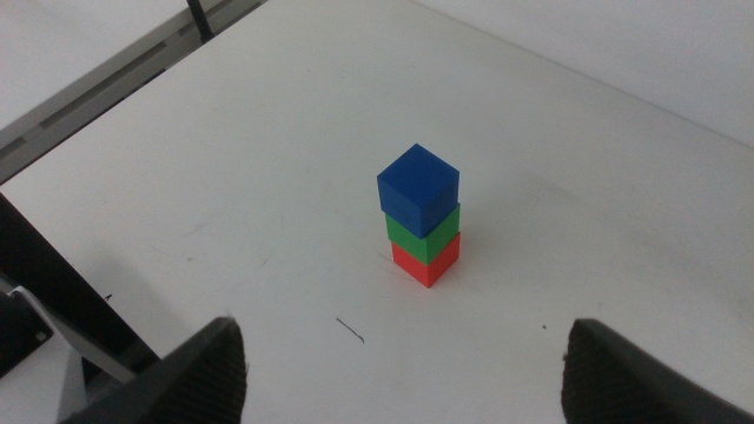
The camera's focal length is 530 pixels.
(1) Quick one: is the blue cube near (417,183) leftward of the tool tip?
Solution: nope
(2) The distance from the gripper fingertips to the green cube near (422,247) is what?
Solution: My estimate: 0.366 meters.
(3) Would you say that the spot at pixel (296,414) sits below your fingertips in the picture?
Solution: Yep.
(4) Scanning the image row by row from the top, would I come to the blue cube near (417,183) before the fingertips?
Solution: Yep.
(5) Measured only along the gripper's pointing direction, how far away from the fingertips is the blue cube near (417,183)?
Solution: About 0.321 meters along the axis.
